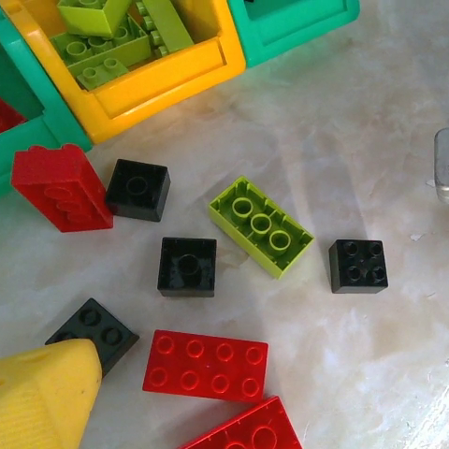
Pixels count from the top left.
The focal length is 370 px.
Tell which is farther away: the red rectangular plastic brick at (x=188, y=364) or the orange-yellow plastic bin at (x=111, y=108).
The orange-yellow plastic bin.
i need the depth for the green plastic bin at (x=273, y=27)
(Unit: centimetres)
27.2 centimetres.
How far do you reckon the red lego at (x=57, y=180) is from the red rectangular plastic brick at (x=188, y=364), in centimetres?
11.5 centimetres.
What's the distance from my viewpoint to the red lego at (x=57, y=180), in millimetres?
180 millimetres.
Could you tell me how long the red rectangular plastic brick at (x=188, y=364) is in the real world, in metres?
0.062 metres.
